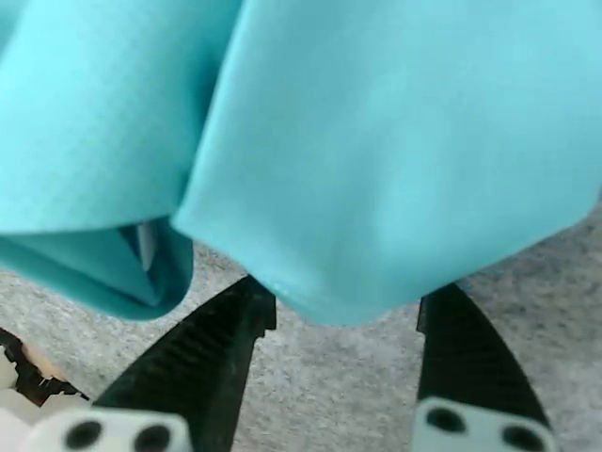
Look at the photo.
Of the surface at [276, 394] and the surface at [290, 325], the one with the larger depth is the surface at [276, 394].
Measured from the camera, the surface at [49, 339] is 21.4 cm away.
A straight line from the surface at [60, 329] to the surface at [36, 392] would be 6.8 cm long.
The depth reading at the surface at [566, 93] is 7.3 cm.
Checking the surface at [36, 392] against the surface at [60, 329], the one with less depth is the surface at [60, 329].
